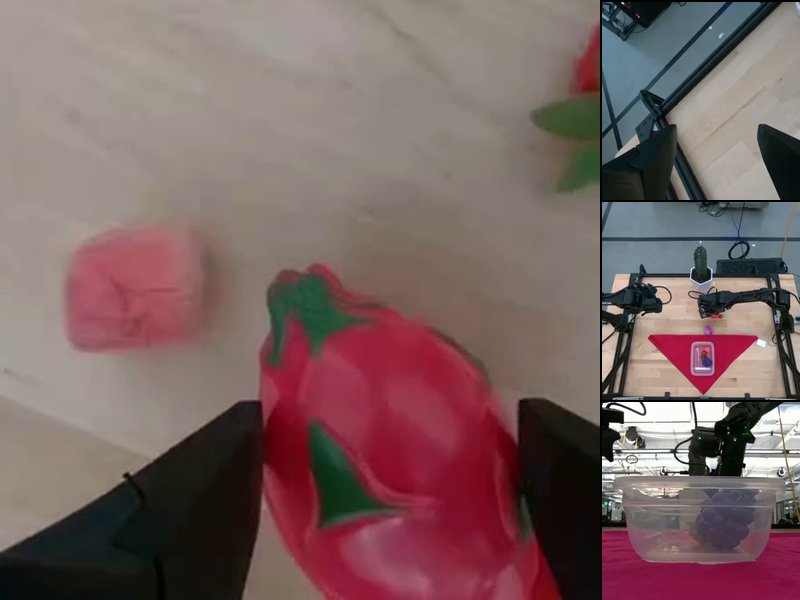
Tell me the distance from the viewpoint to the surface at (438, 359). Give it in mm. Reply in plain English. Answer: The scene depth at the surface at (438, 359) is 101mm.
Tell me the distance from the viewpoint to the dragon fruit at (284, 450). Give it in mm. Reply in plain English. Answer: The scene depth at the dragon fruit at (284, 450) is 102mm.
Tell me the distance from the viewpoint to the surface at (413, 169). Give it in mm. Reply in plain English. Answer: The scene depth at the surface at (413, 169) is 137mm.
Tell me the distance from the viewpoint to the surface at (584, 66). Give it in mm. Reply in plain English. Answer: The scene depth at the surface at (584, 66) is 113mm.
Tell me the distance from the viewpoint to the surface at (567, 491). Give it in mm. Reply in plain English. Answer: The scene depth at the surface at (567, 491) is 83mm.
Tell me the distance from the viewpoint to the surface at (489, 24). Give it in mm. Reply in plain English. Answer: The scene depth at the surface at (489, 24) is 132mm.
Could you check which is nearer to the camera, the surface at (495, 551) or the surface at (81, 573)? Reply in plain English. Answer: For the surface at (495, 551) versus the surface at (81, 573), closer to the camera is the surface at (81, 573).
